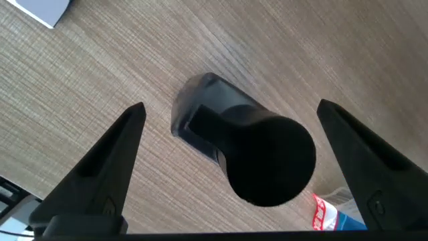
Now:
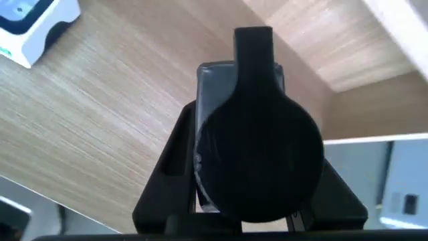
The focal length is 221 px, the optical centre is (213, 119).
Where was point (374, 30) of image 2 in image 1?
out of view
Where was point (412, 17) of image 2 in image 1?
out of view
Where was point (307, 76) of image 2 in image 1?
out of view
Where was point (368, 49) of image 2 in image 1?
out of view
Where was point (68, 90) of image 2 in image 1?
[108, 64]
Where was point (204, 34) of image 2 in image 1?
out of view
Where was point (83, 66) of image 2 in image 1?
[133, 21]
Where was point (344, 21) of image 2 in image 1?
out of view
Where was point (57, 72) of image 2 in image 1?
[92, 30]
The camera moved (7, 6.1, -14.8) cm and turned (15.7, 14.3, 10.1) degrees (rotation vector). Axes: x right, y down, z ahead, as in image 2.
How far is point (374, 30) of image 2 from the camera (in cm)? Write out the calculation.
Match in image 1: out of view, so can't triangulate
Depth ≈ 39.0 cm
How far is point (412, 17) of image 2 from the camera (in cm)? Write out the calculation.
Match in image 1: out of view, so can't triangulate
Depth ≈ 20.3 cm
